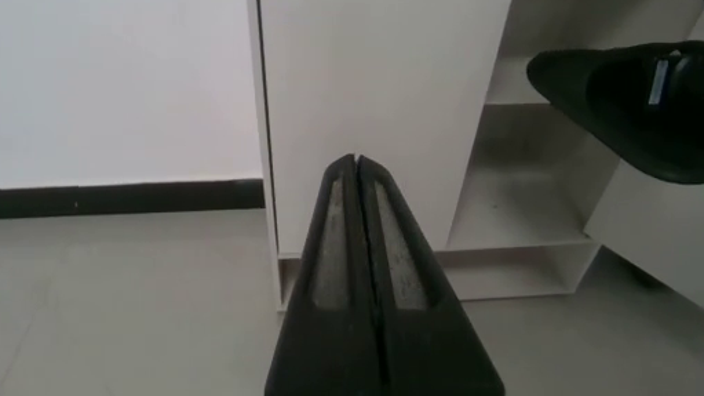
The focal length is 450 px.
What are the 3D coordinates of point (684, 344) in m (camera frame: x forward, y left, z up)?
(0.870, -0.607, -0.268)

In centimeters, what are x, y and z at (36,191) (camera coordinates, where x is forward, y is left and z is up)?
(87.4, 65.4, 1.4)

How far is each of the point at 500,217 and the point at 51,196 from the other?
89.7 centimetres

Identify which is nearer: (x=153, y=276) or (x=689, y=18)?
(x=689, y=18)

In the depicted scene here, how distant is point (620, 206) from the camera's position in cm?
74.7

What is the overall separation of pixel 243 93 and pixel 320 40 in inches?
14.60

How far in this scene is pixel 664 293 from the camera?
3.062 ft

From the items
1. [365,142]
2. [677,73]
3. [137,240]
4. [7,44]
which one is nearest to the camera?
[677,73]

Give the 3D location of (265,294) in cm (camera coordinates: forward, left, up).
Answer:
(84.2, 16.8, -18.2)

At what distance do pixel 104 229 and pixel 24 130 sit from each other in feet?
0.802

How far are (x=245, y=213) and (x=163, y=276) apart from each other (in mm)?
217

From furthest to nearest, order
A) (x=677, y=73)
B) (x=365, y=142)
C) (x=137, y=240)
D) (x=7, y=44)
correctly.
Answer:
(x=137, y=240), (x=7, y=44), (x=365, y=142), (x=677, y=73)

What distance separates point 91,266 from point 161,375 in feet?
0.933

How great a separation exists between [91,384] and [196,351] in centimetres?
17.0

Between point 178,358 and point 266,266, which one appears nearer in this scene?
point 178,358

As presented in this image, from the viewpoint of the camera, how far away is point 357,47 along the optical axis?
1.683ft

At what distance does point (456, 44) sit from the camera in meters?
0.531

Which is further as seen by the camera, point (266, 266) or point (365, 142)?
point (266, 266)

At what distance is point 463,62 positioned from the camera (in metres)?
0.546

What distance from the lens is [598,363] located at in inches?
32.50

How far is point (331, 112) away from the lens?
1.837 ft

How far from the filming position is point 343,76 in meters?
0.532

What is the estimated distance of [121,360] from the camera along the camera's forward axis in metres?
0.730
